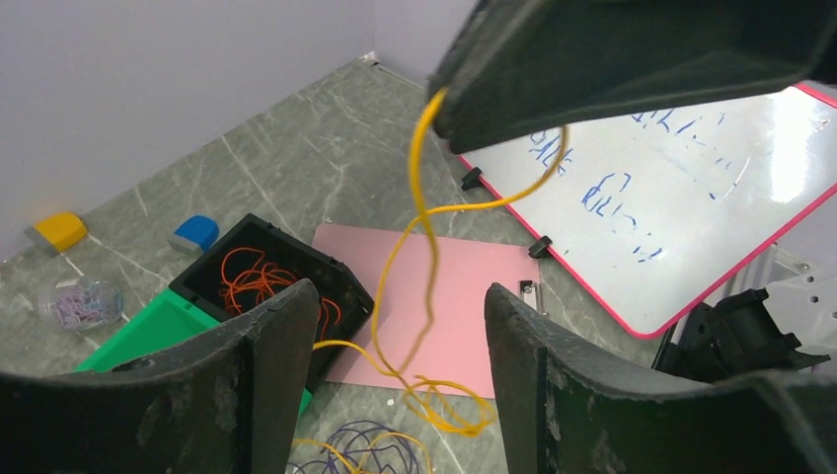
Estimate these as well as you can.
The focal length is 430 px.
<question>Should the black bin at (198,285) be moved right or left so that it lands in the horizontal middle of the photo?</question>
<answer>right</answer>
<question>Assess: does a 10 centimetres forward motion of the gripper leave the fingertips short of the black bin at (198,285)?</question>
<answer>yes</answer>
